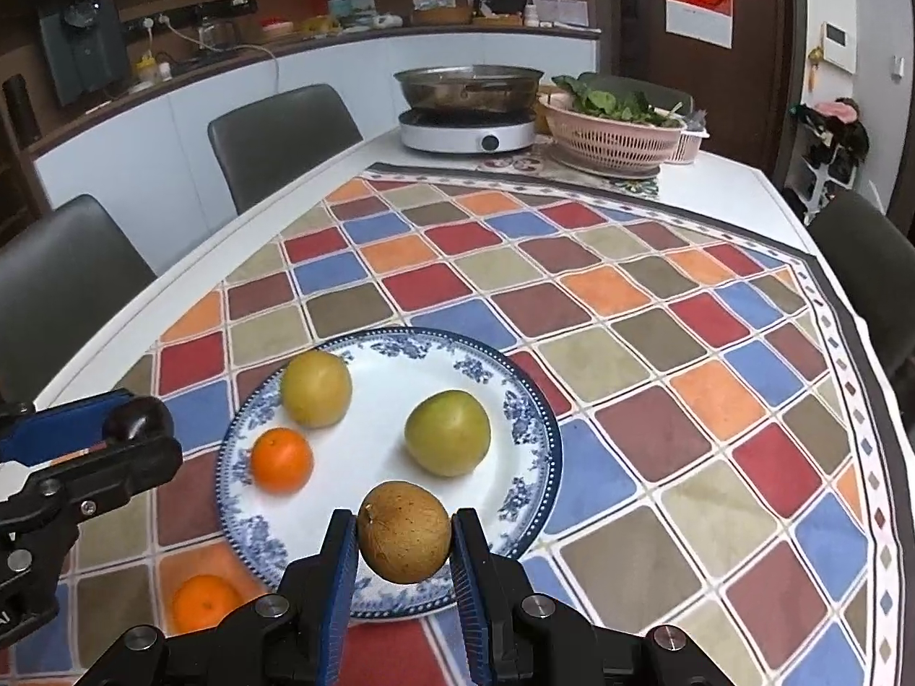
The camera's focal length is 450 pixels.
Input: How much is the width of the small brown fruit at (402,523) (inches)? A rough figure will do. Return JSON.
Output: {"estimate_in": 1}
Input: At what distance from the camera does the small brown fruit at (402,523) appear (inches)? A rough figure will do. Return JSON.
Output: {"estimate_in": 4}
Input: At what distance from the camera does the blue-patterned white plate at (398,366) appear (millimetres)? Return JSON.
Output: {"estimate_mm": 327}
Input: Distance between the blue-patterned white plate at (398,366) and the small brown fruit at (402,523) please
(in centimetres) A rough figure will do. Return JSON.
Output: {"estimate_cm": 23}
